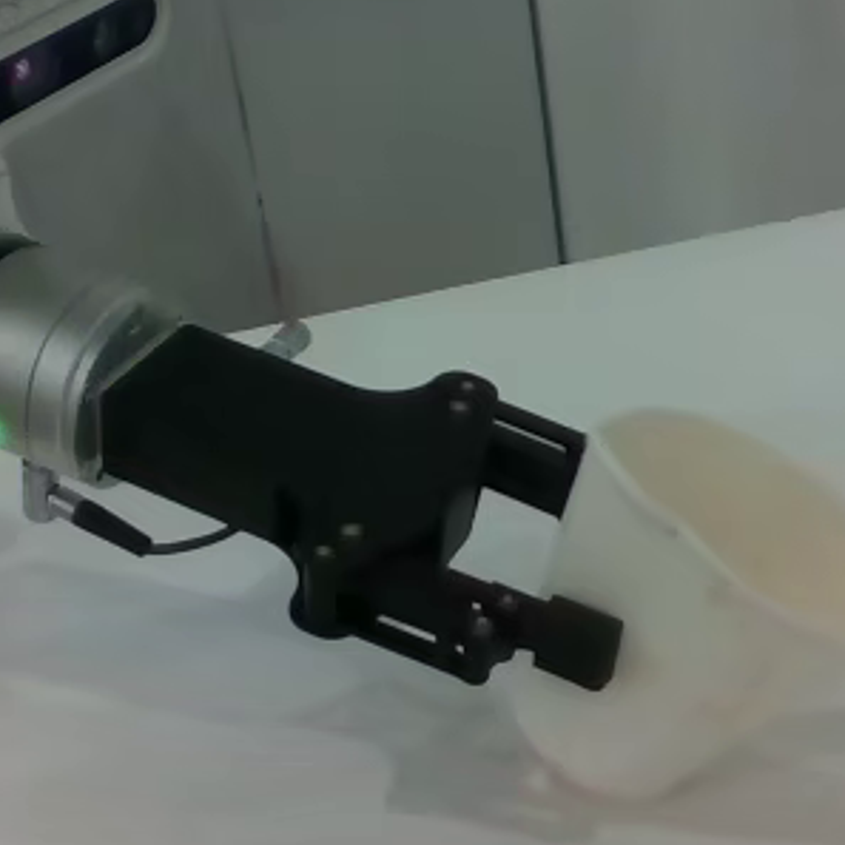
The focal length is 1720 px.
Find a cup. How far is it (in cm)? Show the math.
Position in the image: (738, 584)
Edge pixels: (581, 461), (759, 722)
Apparent size = sqrt((759 - 581)^2 + (722 - 461)^2) = 316 px
Real size ≈ 7.3 cm
Depth = focal length * real size / apparent size = 1720 * 7.3 / 316 = 39.7 cm
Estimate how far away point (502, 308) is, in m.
0.763
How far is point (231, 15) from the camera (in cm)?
186.7
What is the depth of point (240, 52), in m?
1.885
